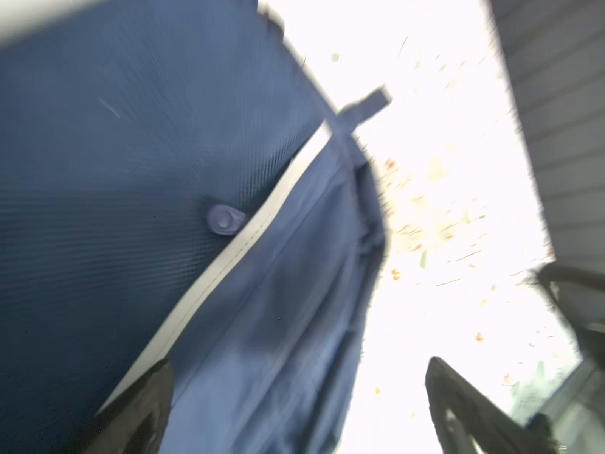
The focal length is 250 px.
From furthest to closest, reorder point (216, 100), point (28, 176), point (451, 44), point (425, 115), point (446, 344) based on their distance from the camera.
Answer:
point (451, 44) → point (425, 115) → point (446, 344) → point (216, 100) → point (28, 176)

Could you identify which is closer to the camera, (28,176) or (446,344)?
(28,176)

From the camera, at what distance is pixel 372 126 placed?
1.016ft

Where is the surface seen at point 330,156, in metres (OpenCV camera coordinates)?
(0.017, -0.040, 0.158)

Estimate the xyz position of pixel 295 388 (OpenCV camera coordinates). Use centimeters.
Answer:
(-0.4, 8.5, 14.3)

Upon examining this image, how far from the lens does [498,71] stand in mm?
469

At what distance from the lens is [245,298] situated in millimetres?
129

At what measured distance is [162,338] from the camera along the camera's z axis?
0.109 meters

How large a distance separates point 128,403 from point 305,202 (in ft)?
0.362

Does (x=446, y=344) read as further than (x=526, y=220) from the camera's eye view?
No

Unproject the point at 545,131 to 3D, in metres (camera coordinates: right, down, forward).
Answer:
(0.457, -0.167, 0.487)

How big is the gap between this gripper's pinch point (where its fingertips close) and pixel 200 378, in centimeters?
5.1

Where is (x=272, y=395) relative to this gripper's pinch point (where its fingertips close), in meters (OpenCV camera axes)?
(-0.013, 0.034, 0.042)

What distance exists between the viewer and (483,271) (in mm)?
371

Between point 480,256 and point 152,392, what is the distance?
1.387 ft

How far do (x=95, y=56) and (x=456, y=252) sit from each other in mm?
397

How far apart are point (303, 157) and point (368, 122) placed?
0.198m

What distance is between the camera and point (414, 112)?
0.349m

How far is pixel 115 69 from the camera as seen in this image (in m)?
0.104

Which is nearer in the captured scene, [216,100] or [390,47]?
[216,100]

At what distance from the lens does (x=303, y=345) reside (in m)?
0.145

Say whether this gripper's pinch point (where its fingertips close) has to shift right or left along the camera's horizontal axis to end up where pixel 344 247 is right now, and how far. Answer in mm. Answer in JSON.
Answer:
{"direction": "right", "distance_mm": 29}

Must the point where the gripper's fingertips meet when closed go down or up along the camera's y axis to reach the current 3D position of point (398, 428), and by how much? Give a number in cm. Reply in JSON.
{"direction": "down", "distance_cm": 14.7}

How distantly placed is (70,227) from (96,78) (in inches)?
2.25

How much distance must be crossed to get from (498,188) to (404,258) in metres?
0.245

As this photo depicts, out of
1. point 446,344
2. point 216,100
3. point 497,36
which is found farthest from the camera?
point 497,36

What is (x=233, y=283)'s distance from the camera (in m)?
0.125
